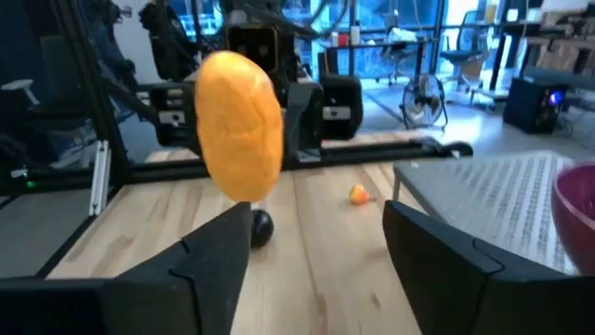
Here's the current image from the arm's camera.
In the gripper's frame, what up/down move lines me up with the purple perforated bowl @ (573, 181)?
3.2cm down
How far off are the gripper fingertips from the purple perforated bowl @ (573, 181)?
22.0cm
